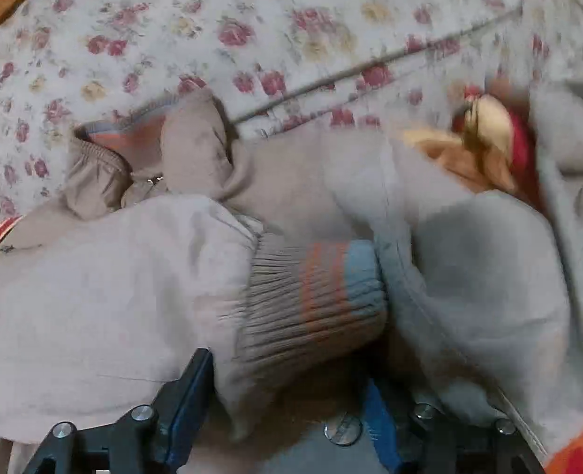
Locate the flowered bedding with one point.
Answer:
[229,34]

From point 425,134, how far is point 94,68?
0.308m

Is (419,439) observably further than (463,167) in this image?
No

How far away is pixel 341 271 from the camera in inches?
3.60

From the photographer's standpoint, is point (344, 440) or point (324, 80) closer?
point (344, 440)

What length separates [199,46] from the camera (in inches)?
7.74

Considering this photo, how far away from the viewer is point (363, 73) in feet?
0.680

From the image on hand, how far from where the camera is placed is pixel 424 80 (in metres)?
0.208

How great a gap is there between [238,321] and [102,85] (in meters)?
0.258

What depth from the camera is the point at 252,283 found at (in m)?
0.095

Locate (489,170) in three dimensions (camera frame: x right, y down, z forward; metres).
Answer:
(0.156, -0.059, 0.187)

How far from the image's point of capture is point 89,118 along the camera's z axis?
0.684ft

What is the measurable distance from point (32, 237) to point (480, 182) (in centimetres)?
40.3

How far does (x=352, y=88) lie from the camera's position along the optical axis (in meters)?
0.214

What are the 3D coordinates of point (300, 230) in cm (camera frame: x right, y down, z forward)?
(0.5, -0.4, 16.2)

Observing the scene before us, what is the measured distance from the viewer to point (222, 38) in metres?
0.195
